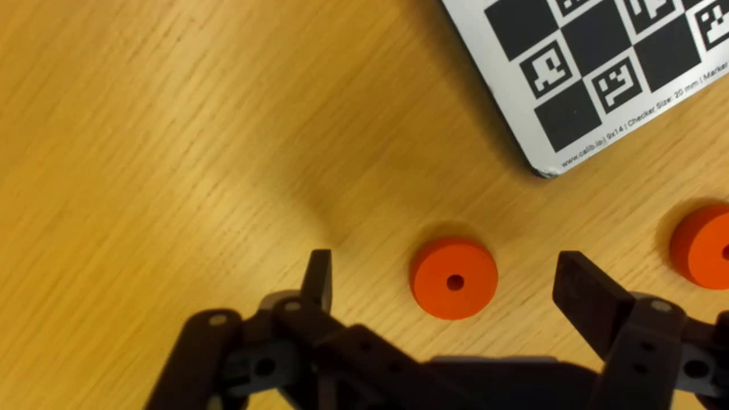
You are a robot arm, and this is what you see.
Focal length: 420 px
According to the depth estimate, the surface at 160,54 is 154 mm from the camera.
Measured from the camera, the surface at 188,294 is 182 mm away.
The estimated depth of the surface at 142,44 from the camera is 153 mm.
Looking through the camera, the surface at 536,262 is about 181 mm away.
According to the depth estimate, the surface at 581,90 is 152 mm from the camera.
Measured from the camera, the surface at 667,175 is 171 mm away.
